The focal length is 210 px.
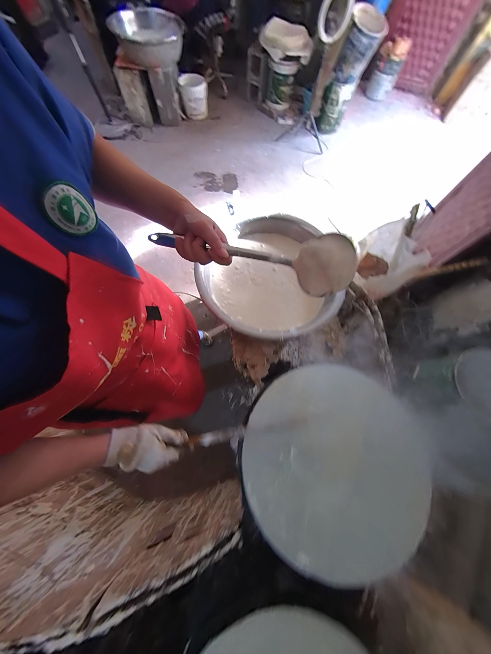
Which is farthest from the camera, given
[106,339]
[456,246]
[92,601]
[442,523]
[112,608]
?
[456,246]

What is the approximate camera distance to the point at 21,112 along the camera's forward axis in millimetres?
165

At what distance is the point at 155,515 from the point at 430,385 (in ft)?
4.652

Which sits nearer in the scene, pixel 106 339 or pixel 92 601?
pixel 106 339

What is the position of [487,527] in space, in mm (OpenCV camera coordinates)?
(930, 772, 799)

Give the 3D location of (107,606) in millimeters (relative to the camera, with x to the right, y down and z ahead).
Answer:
(-271, 550, 410)

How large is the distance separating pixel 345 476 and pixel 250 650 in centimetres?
31.8

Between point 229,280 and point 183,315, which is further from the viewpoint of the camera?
point 229,280

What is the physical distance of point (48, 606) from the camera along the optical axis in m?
0.461

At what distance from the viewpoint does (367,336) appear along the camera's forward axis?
0.766 meters

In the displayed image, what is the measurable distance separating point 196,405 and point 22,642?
54.6cm

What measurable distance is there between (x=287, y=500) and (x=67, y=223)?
55.5cm

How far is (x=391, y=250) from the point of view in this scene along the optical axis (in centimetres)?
108.2

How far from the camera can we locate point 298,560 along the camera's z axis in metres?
0.380

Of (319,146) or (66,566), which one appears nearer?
(66,566)

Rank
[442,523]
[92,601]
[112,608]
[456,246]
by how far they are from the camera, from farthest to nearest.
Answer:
[456,246]
[442,523]
[92,601]
[112,608]

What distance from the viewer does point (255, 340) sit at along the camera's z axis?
2.688 ft

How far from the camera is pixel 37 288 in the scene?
0.618ft

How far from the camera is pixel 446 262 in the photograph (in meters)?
1.206

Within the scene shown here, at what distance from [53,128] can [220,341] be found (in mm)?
1268

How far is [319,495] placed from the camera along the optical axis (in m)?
0.410

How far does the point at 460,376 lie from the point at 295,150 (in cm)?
239.2

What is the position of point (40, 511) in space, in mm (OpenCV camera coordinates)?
(-727, 656, 737)
